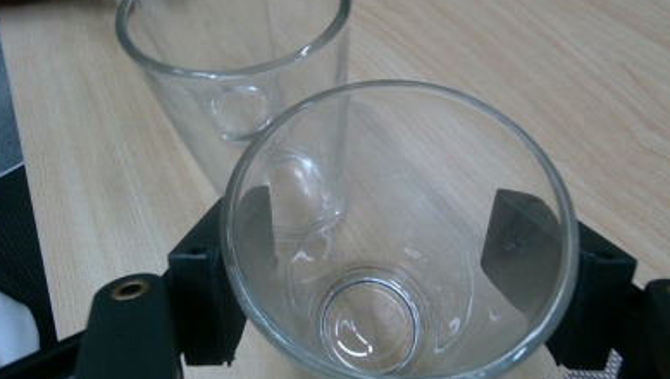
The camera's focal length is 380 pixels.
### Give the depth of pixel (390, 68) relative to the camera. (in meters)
0.248m

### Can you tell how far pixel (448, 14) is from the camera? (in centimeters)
27.8cm

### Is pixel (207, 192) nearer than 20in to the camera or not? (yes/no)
yes

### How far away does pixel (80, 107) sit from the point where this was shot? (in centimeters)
24.0cm

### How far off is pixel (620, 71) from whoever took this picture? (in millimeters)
239mm

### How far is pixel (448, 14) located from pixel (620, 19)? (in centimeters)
12.3cm

